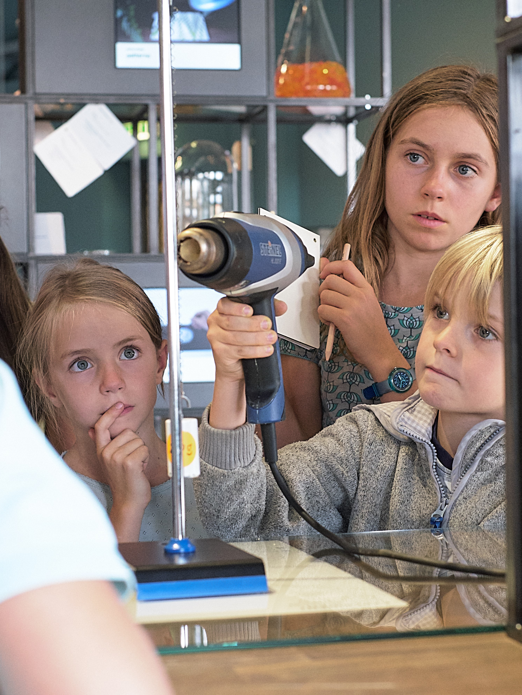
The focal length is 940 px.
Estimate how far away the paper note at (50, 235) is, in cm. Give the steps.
Endpoints: (50, 212), (50, 254)
True size ≈ 12.7 cm
Size in pixels = 254 - 212 = 42 px
Distance = focal length * true size / size in pixels = 940 * 12.7 / 42 = 284.2 cm
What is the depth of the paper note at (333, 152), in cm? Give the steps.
Endpoints: (305, 132), (346, 172)
True size ≈ 19.0 cm
Size in pixels = sqrt((346 - 305)^2 + (172 - 132)^2) = 57 px
Distance = focal length * true size / size in pixels = 940 * 19.0 / 57 = 313.3 cm
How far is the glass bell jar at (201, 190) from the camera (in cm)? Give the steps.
Endpoints: (203, 139), (206, 218)
True size ≈ 24.5 cm
Size in pixels = sqrt((206 - 203)^2 + (218 - 139)^2) = 79 px
Distance = focal length * true size / size in pixels = 940 * 24.5 / 79 = 291.5 cm
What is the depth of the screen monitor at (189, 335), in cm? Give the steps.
Endpoints: (185, 288), (185, 383)
True size ≈ 29.9 cm
Size in pixels = 383 - 288 = 95 px
Distance = focal length * true size / size in pixels = 940 * 29.9 / 95 = 295.9 cm
